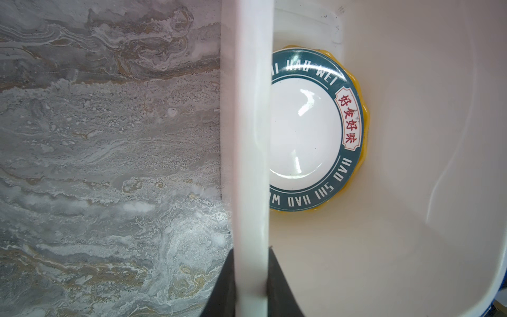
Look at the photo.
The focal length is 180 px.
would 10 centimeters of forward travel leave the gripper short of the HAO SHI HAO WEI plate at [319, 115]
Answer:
Yep.
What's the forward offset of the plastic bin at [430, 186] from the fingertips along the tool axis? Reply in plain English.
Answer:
Moving straight along its axis, the tool tip reaches the level of the plastic bin after 9.0 centimeters.
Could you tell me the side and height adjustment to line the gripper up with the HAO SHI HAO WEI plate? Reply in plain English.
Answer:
Depth aside, aligning with the HAO SHI HAO WEI plate needs a move of 8.8 centimeters to the right and 2.9 centimeters up.
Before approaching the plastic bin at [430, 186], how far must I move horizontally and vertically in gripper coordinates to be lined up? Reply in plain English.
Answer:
The in-plane displacement from the gripper axis to the plastic bin at [430, 186] amounts to 18.8 centimeters to the right and 2.3 centimeters down.
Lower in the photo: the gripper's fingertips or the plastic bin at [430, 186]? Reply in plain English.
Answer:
The gripper's fingertips are lower in the photo.
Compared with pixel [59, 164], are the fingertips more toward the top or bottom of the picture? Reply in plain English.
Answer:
The fingertips are nearer the bottom of the picture than pixel [59, 164].
